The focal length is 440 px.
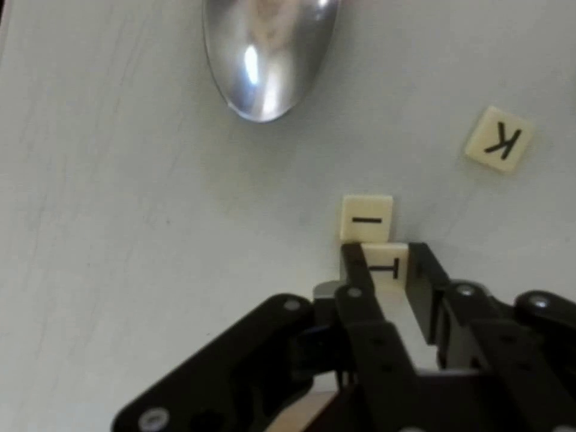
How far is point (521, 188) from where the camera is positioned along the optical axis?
0.524 feet

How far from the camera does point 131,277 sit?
18.2 cm

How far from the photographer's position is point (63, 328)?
194mm

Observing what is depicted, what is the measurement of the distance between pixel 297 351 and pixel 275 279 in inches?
2.48

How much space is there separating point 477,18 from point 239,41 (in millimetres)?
78

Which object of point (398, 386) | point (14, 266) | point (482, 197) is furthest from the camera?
point (14, 266)

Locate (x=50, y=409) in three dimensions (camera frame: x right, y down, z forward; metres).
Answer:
(-0.111, 0.091, 0.212)

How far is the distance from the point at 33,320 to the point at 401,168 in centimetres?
16.5

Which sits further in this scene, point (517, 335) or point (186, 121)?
point (186, 121)

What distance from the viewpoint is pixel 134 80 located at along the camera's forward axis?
0.502ft

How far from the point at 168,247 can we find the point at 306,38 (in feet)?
0.316

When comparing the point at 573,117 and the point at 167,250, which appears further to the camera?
the point at 167,250

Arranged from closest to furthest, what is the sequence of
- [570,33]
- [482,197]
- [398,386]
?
[398,386] → [570,33] → [482,197]

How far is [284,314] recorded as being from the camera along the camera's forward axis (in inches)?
4.53

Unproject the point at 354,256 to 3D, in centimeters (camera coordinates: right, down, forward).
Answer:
(2.3, 1.4, 15.4)

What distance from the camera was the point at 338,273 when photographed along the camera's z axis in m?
0.177

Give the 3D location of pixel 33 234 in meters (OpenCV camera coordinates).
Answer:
(-0.100, 0.007, 0.178)

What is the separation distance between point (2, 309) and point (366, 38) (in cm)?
18.2

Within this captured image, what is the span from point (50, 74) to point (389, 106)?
4.58 inches

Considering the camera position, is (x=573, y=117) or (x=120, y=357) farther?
(x=120, y=357)

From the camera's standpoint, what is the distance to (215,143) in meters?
0.160

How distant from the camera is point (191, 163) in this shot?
16.3 centimetres

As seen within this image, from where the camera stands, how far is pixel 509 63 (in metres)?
0.144
